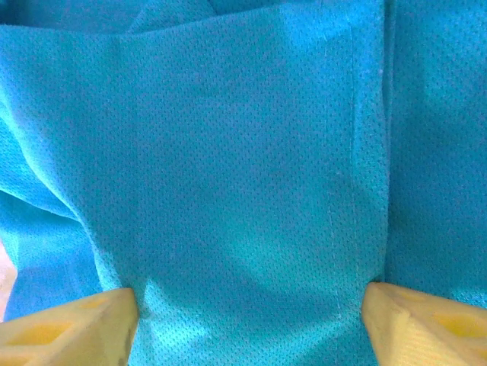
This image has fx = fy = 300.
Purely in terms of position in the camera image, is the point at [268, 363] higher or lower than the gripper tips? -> lower
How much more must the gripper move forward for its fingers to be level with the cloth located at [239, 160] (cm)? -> roughly 1.8 cm
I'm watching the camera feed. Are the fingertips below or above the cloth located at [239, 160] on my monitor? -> below
